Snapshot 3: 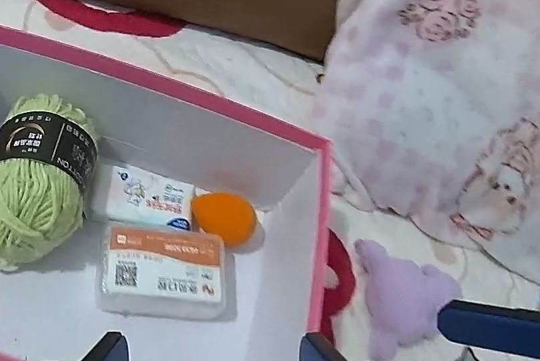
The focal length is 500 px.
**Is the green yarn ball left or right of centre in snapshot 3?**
Left

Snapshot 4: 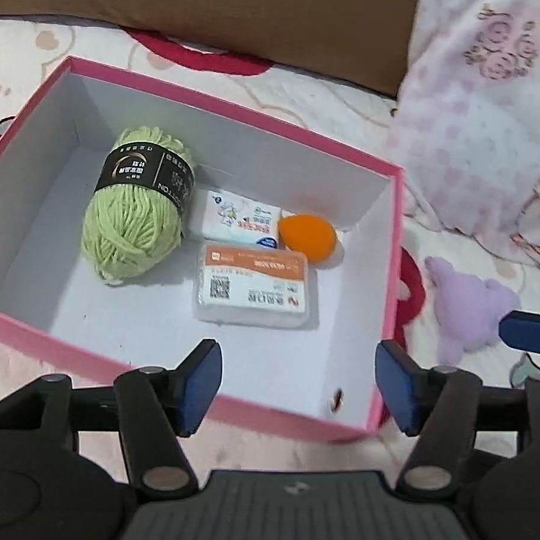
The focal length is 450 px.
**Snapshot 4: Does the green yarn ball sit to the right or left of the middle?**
Left

